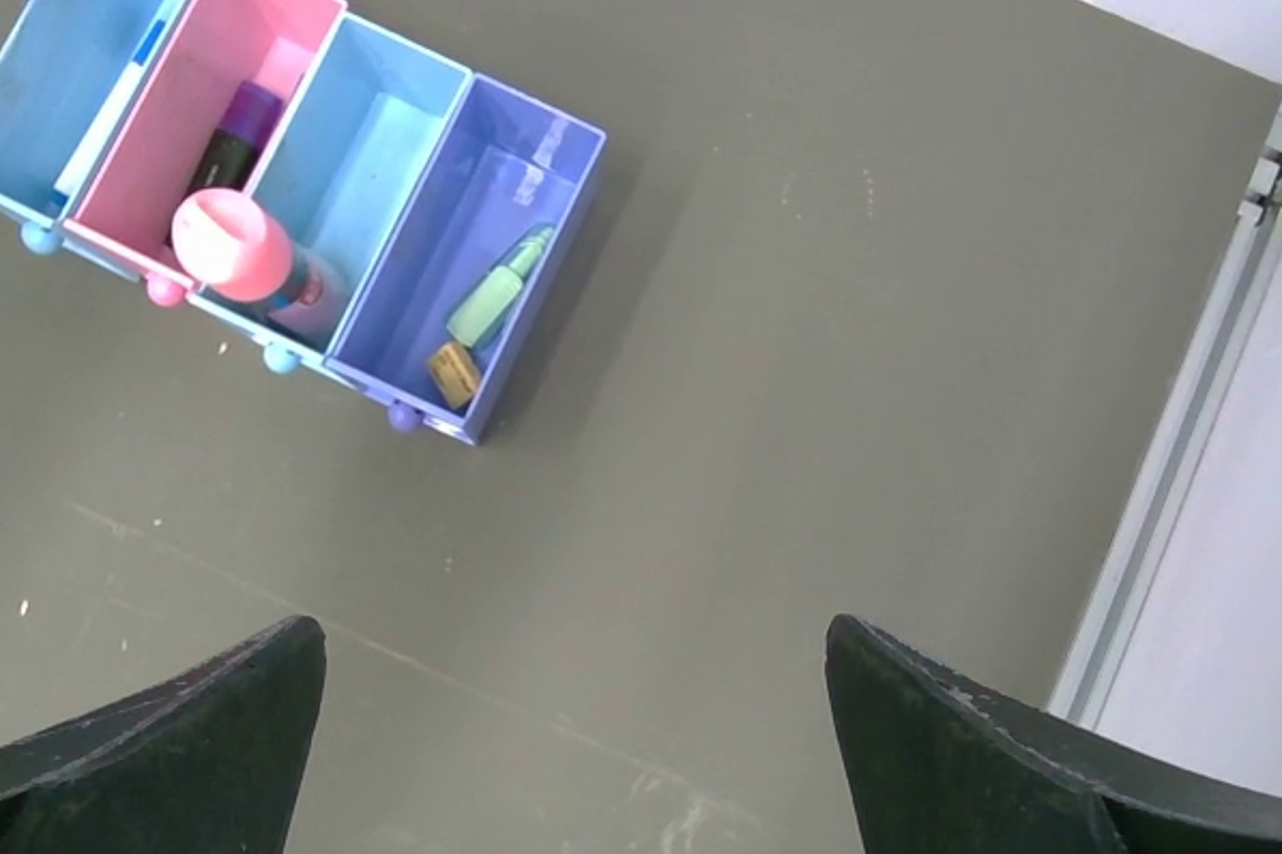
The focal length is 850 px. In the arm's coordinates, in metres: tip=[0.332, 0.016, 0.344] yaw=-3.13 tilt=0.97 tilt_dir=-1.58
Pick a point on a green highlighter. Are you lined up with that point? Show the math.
Green highlighter: pixel (473, 325)
Going straight down, the gripper lands at: (568, 611)
Error right in the image ~ -0.054 m
Error up in the image ~ 0.159 m
Image right, in the arm's axes = (cos(yaw), sin(yaw)) = (cos(-3.13), sin(-3.13)) = (-1.000, -0.012)
Image up, in the arm's axes = (-sin(yaw), cos(yaw)) = (0.012, -1.000)
Move = error right * image right + error up * image up = -0.054 * (-1.000, -0.012) + 0.159 * (0.012, -1.000) = (0.056, -0.158) m
New position = tip + move = (0.332, 0.016) + (0.056, -0.158) = (0.388, -0.142) m
Distance to move = sqrt(0.056**2 + (-0.158)**2) = 0.168 m
Lined up (within 0.02 m)? 0.168 >= 0.02, so no
